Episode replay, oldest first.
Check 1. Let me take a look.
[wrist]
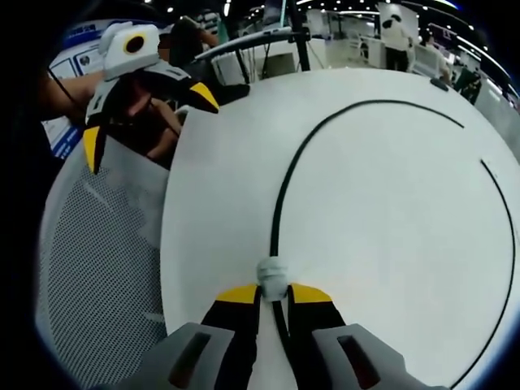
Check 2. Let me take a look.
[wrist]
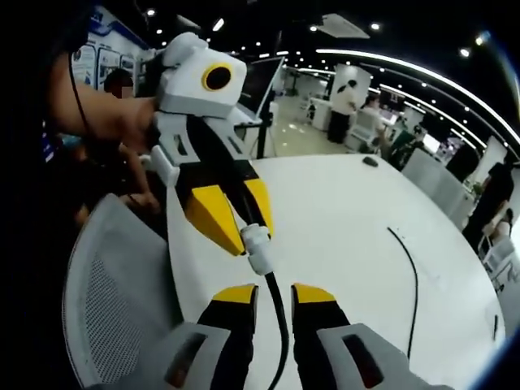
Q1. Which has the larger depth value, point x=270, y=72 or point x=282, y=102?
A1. Point x=282, y=102

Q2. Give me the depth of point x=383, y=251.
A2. Approximately 36.7 cm

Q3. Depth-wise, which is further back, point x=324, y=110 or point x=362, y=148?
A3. Point x=324, y=110

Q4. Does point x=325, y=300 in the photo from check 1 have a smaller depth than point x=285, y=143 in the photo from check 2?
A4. Yes

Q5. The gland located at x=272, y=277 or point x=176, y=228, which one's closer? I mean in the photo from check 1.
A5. The gland located at x=272, y=277

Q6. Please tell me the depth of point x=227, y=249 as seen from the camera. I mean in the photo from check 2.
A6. Approximately 10.4 cm

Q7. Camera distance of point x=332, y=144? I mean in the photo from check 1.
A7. Approximately 20.0 cm

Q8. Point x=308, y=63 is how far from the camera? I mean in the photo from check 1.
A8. Approximately 47.0 cm

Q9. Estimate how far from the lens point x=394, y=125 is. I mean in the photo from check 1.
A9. Approximately 20.1 cm

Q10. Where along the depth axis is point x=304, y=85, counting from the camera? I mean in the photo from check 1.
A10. Approximately 32.4 cm

